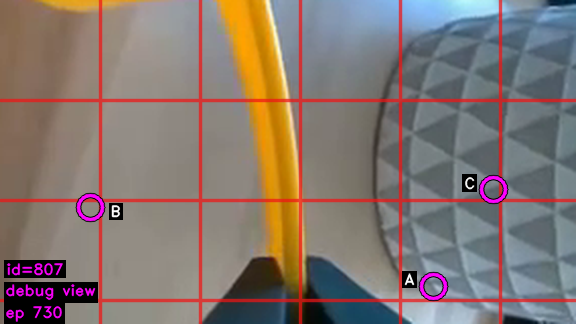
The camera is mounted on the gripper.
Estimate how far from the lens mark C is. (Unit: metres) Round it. I'd say 0.24 m.
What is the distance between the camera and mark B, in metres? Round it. I'd say 0.16 m.
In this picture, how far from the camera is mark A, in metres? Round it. It's about 0.28 m away.
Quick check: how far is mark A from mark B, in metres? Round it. My estimate is 0.17 m.
